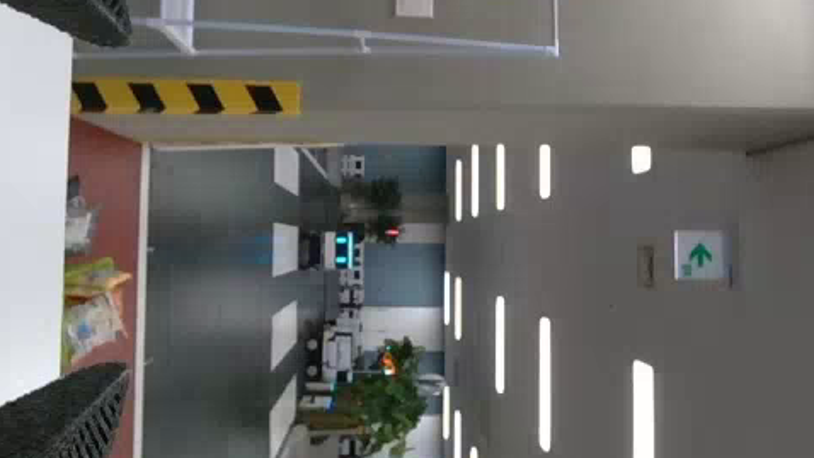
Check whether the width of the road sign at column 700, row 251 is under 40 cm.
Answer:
Yes.
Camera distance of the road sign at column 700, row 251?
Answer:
3039 mm.
